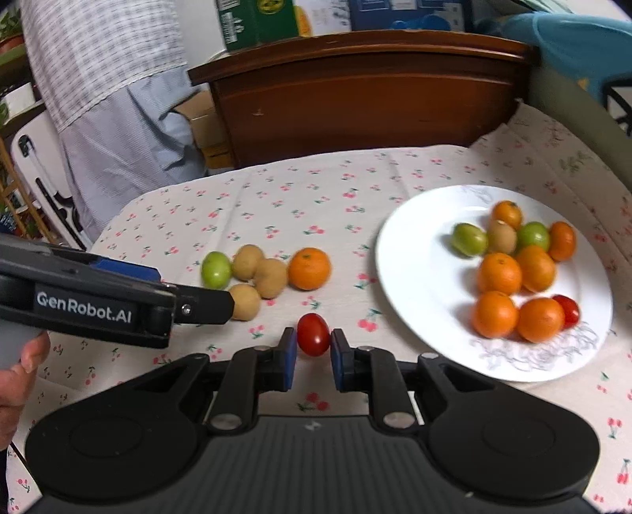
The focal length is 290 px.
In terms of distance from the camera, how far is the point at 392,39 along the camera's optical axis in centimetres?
26.6

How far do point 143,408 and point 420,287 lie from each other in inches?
7.04

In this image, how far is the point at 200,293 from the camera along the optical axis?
13.8cm

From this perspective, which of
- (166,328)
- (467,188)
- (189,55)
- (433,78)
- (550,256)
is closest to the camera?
(166,328)

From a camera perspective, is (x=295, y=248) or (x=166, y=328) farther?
(x=295, y=248)

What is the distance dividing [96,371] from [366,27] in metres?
0.71

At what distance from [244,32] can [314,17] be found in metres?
0.10

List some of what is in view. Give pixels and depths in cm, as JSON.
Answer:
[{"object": "plate", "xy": [415, 285], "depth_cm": 19.3}, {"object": "cherry tomato", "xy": [313, 334], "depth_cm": 14.6}]

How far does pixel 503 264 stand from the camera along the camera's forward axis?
0.538ft

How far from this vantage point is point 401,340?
0.18 metres

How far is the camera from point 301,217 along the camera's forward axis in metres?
0.29

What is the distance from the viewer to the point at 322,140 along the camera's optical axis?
1.325 feet

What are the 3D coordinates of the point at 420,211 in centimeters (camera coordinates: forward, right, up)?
(24.9, 9.7, 4.8)

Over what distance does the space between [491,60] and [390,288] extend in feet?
1.10

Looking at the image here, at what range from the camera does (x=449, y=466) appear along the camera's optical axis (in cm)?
4.0

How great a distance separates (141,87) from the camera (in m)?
0.46

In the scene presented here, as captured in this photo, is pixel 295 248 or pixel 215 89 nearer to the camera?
pixel 295 248

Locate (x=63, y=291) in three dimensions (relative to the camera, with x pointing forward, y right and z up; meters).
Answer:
(0.071, -0.082, -0.008)
